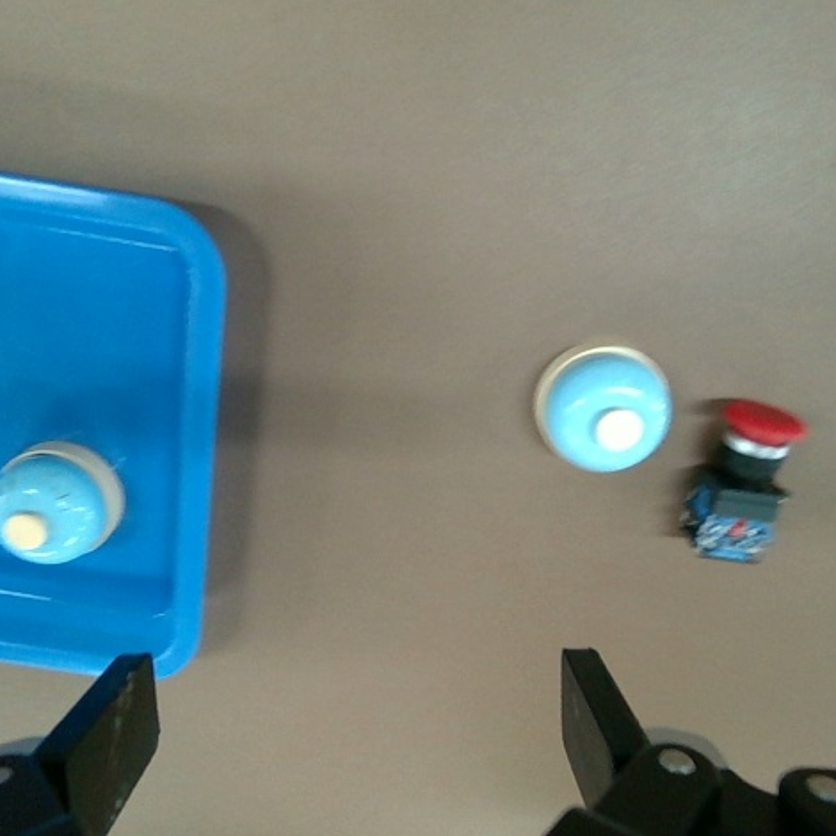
1. Still short of the red push button @ 747,481 after the jaws advance 400 mm straight ahead?
a: No b: Yes
a
2. left/right + up/down from the tool axis to the red push button @ 747,481
a: right 184 mm, up 4 mm b: left 184 mm, up 4 mm
a
